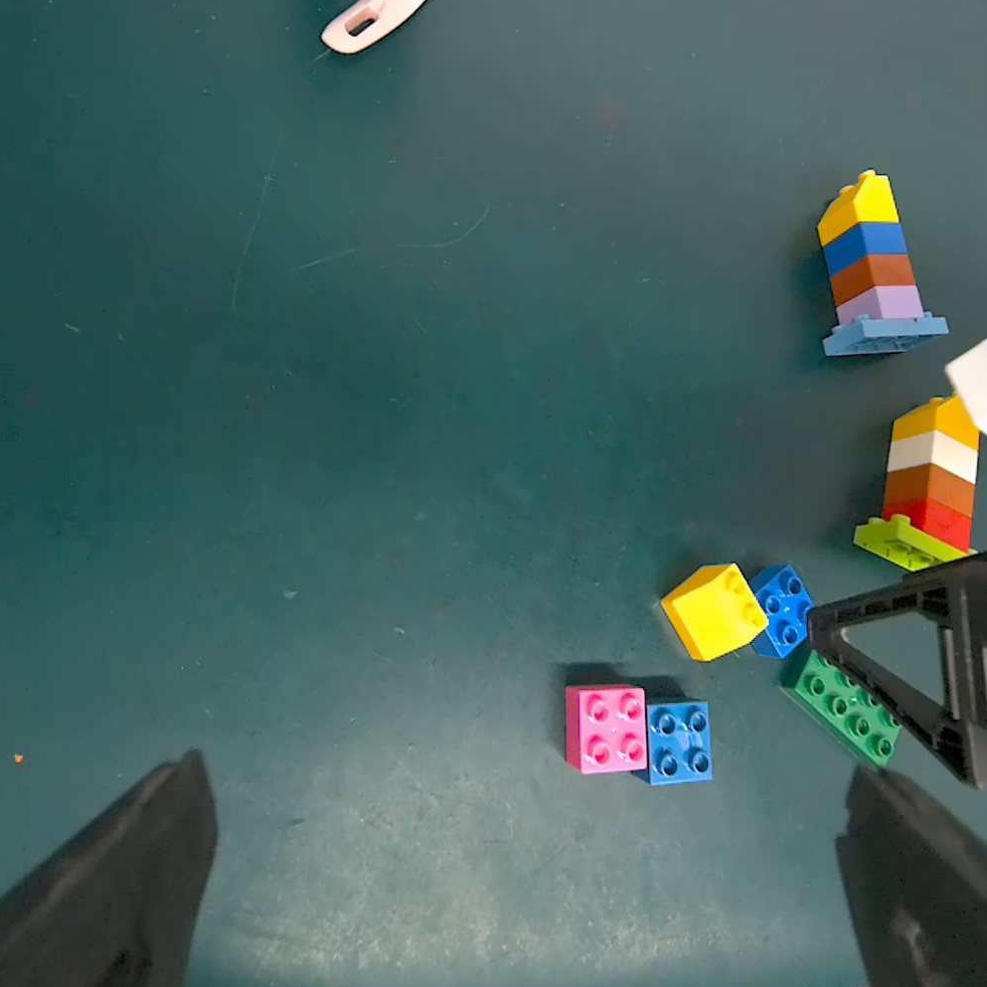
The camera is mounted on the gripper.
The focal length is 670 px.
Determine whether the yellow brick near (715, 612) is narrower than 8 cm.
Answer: Yes.
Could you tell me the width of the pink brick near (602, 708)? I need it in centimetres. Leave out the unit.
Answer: 3.5
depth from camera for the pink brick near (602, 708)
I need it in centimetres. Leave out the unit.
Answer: 29.6
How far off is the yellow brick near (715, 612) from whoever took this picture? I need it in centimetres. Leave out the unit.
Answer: 31.2
